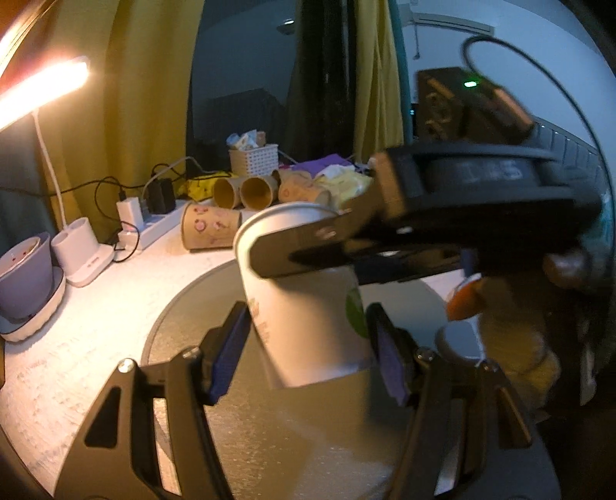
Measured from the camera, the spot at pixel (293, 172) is 20 in away.
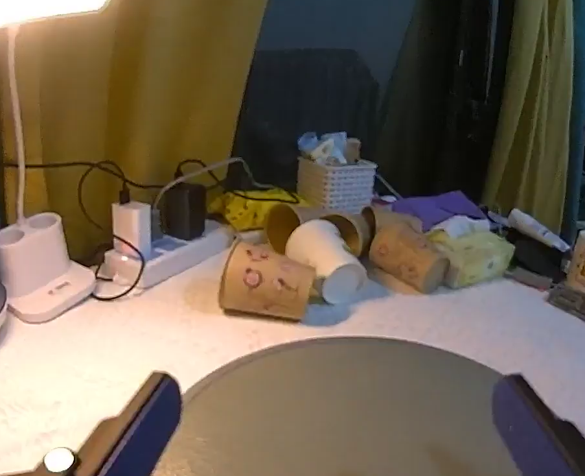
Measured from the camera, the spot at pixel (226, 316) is 15 in away.
